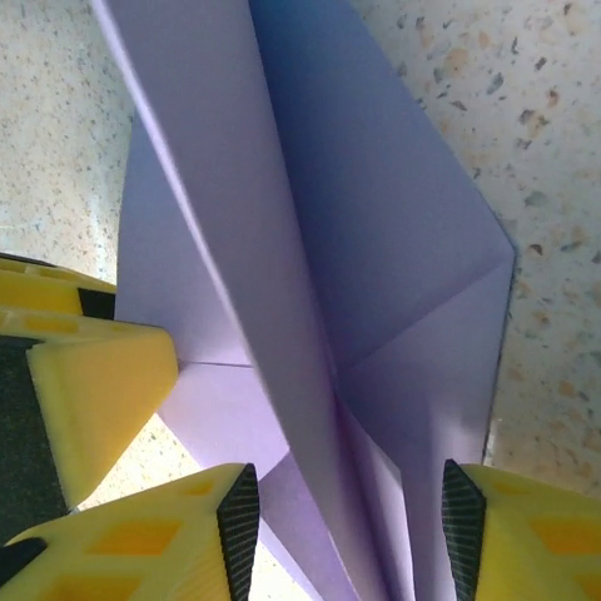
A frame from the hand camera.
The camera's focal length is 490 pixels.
approach-axis distance from the jaw tips to the paper plane at (317, 252):
0.04m
the paper plane at (317, 252) up/down offset (gripper frame):
up by 0.03m
